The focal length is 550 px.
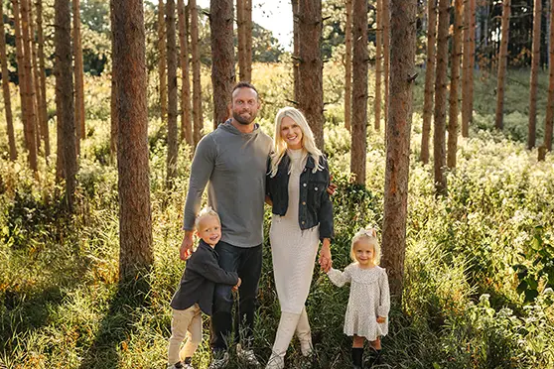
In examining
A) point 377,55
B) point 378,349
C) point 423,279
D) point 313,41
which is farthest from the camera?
point 377,55

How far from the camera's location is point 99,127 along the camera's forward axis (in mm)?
21112

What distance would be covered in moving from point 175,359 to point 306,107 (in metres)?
4.16

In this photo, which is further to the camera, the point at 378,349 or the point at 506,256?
the point at 506,256

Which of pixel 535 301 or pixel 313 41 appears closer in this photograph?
pixel 535 301

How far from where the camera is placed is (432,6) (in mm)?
14222

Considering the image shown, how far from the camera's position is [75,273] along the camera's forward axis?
22.1 feet

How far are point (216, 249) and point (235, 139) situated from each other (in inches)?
36.7

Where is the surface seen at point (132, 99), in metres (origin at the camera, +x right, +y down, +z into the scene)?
(-1.63, -0.96, 6.25)

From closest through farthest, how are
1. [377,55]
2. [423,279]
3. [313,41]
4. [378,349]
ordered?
[378,349]
[423,279]
[313,41]
[377,55]

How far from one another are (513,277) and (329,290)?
2217 millimetres

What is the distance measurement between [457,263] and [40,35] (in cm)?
1333

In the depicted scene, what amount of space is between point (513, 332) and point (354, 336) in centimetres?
144

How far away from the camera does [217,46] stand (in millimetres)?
6673

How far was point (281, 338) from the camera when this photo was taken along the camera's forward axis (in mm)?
4660

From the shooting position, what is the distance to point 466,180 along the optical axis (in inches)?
411

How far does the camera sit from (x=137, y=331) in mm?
5413

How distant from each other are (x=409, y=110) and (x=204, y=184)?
2.13m

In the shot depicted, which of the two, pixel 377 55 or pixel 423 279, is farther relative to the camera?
pixel 377 55

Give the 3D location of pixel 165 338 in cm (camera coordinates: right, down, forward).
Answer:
(-103, 142, 511)

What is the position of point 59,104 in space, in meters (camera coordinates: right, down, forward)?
(-5.20, -1.91, 13.15)

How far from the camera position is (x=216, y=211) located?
470 cm

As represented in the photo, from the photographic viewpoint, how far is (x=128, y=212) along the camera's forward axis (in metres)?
6.50
